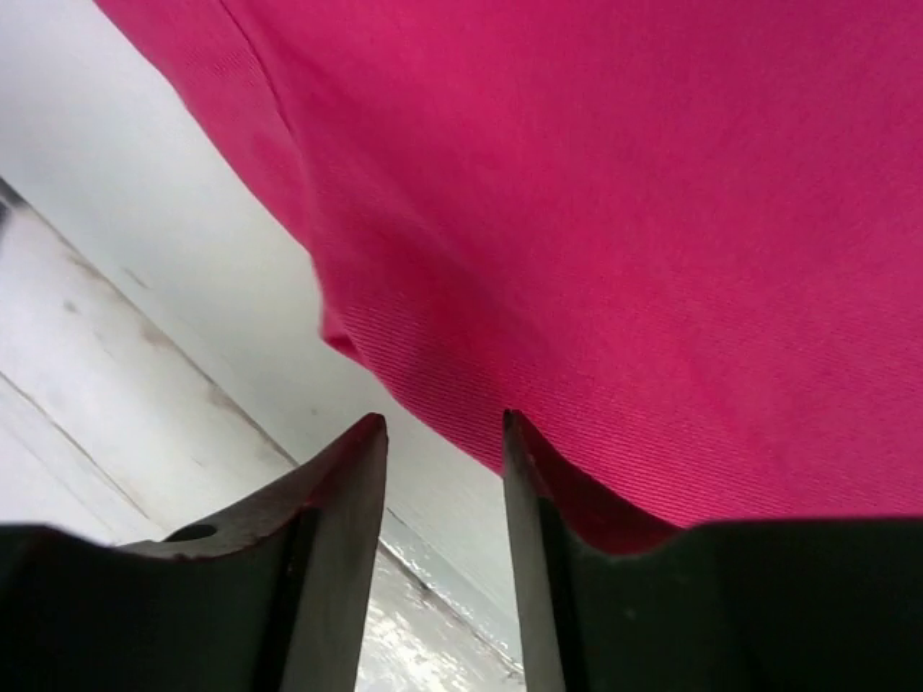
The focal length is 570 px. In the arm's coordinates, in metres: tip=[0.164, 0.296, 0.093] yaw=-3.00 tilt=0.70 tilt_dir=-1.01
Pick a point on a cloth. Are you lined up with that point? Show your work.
Cloth: pixel (626, 222)
Going straight down, the gripper lands at: (486, 382)
Error right in the image: about 0.040 m
Error up in the image: about 0.050 m
Image right, in the arm's axes = (cos(yaw), sin(yaw)) = (cos(-3.00), sin(-3.00)) = (-0.990, -0.141)
Image up, in the arm's axes = (-sin(yaw), cos(yaw)) = (0.141, -0.990)
Move = error right * image right + error up * image up = 0.040 * (-0.990, -0.141) + 0.050 * (0.141, -0.990) = (-0.033, -0.055) m
New position = tip + move = (0.164, 0.296) + (-0.033, -0.055) = (0.131, 0.241) m
Distance to move = sqrt((-0.033)^2 + (-0.055)^2) = 0.064 m
Lined up (within 0.02 m)? 0.064 >= 0.02, so no
